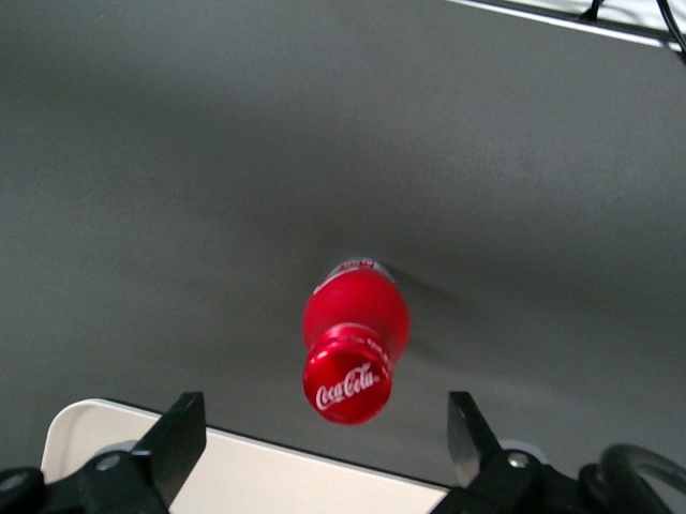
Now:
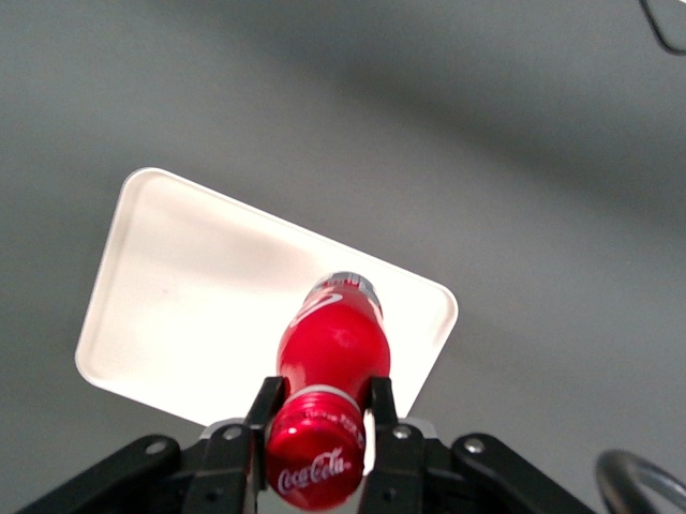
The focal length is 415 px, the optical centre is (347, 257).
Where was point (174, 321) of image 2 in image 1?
out of view
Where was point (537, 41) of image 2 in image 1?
[566, 151]
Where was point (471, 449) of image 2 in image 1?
on the gripper
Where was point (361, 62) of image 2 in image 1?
[335, 220]
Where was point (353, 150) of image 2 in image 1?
hidden
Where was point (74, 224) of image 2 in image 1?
out of view
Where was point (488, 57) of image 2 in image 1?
[503, 183]
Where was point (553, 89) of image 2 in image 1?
[604, 207]
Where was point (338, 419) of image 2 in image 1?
moved
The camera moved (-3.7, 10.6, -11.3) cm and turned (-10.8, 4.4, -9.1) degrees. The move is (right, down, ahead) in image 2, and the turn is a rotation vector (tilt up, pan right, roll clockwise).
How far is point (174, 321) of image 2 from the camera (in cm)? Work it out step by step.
In image 1: out of view, so can't triangulate
Depth ≈ 46.7 cm
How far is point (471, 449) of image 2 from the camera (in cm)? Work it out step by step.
In image 1: it moves with the camera, so can't triangulate
Depth ≈ 9.9 cm
